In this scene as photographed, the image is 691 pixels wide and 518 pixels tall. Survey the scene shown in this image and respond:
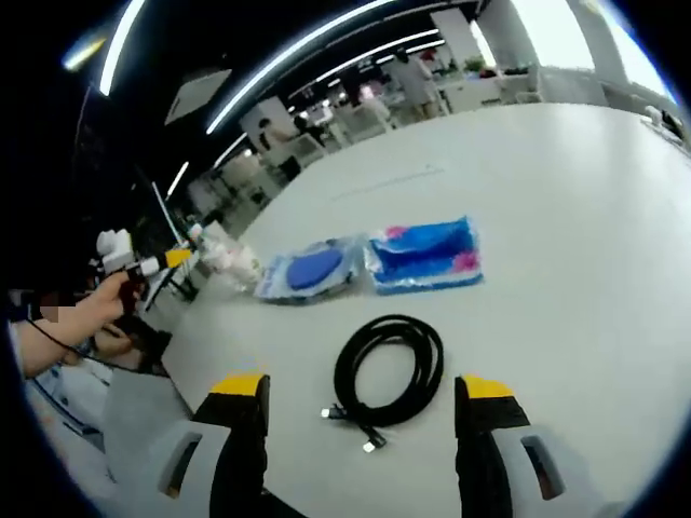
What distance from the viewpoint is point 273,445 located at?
7.02 inches

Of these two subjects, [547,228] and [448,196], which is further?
[448,196]

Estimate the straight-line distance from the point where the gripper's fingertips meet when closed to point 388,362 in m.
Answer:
0.083

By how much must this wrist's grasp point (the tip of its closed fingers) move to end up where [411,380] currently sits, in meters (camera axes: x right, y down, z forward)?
(0.032, 0.033, 0.037)

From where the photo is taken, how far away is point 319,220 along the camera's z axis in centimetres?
51.1

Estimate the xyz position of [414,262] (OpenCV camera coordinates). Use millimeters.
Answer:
(67, -8, 263)

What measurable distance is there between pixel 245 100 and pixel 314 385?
520.7 centimetres

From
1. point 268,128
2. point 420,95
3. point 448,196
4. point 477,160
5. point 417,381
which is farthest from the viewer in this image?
point 268,128

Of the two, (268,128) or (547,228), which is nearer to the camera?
(547,228)

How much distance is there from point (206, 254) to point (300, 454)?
39.4cm

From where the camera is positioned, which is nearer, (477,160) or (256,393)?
(256,393)

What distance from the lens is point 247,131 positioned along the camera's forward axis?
371.9 cm

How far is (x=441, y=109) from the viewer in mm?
2173

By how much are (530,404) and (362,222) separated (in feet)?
1.211

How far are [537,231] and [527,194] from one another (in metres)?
0.086

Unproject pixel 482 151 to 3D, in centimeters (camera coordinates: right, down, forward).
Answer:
(27.6, -26.2, 40.1)

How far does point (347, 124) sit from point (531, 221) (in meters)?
2.558

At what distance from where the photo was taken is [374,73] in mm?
2223

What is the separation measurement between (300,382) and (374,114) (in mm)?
2520

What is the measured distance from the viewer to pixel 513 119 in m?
0.474

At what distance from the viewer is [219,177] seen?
3.930 meters

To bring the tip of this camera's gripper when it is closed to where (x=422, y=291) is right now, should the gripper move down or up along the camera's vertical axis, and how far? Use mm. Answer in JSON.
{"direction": "up", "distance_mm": 31}

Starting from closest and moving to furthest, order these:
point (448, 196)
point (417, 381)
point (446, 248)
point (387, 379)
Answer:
point (417, 381) → point (387, 379) → point (446, 248) → point (448, 196)

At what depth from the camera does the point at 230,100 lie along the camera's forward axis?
2895 millimetres

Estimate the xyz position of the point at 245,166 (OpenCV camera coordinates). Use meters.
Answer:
(-2.309, -2.140, 3.974)

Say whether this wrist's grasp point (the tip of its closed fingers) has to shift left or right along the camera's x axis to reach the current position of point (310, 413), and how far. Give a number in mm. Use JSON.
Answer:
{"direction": "left", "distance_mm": 59}

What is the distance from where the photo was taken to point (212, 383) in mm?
292
